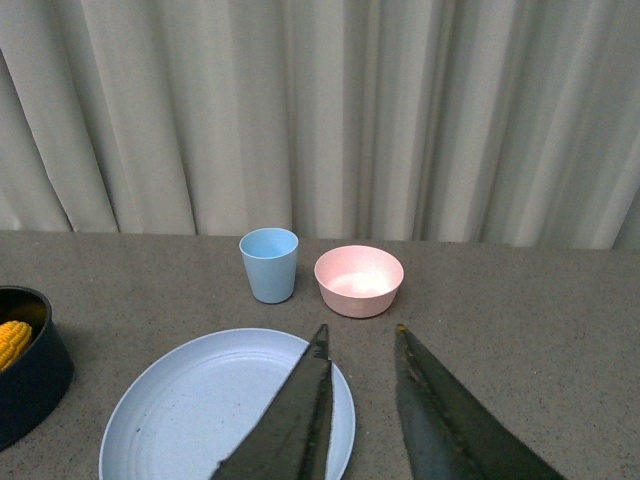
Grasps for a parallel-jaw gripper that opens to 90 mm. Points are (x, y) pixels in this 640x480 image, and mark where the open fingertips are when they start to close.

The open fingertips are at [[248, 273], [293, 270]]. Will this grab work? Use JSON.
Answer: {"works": false, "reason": "too_narrow"}

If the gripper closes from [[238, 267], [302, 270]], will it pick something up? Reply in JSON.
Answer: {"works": true}

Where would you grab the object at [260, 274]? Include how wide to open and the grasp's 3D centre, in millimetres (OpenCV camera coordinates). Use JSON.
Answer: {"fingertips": [[242, 278], [304, 267]], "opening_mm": 84, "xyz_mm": [-61, 37, 526]}

